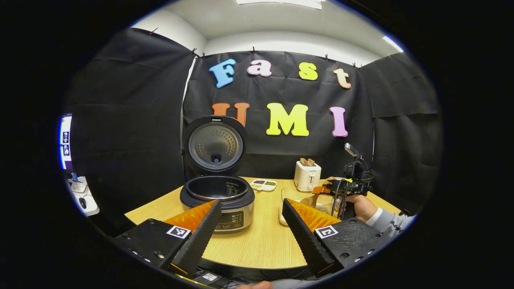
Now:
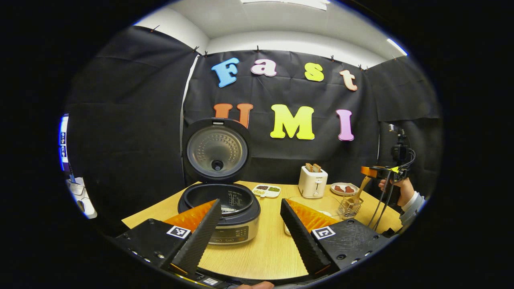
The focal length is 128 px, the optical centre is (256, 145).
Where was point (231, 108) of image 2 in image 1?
[228, 107]
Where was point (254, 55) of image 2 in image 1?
[250, 56]
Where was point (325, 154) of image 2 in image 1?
[320, 150]
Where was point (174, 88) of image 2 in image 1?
[174, 88]
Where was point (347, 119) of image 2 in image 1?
[341, 115]
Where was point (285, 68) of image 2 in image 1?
[280, 68]
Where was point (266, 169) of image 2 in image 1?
[262, 165]
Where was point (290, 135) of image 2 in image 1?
[286, 132]
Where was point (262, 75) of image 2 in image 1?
[258, 75]
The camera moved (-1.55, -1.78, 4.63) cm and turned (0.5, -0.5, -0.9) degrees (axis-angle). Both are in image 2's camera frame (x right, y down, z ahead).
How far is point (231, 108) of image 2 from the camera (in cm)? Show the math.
Same point in image 1: (228, 107)
Lens distortion: too large to triangulate
Estimated depth ≈ 93.4 cm
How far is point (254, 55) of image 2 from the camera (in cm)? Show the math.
Same point in image 1: (250, 56)
Lens distortion: too large to triangulate
Estimated depth ≈ 90.6 cm
